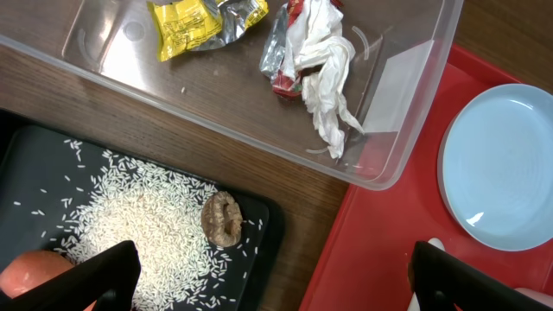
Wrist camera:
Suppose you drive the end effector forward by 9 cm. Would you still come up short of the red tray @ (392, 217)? Yes.
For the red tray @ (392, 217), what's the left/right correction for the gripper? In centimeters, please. Right 12.8 cm.
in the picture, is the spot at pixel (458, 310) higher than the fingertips No.
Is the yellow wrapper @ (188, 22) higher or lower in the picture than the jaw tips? Higher.
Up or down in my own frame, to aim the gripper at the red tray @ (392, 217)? Down.
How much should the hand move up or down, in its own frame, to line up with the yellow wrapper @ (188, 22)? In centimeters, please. Up 7.0 cm.
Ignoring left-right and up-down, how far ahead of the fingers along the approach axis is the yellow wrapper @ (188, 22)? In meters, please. 0.207 m.
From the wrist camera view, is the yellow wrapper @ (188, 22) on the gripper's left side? Yes.
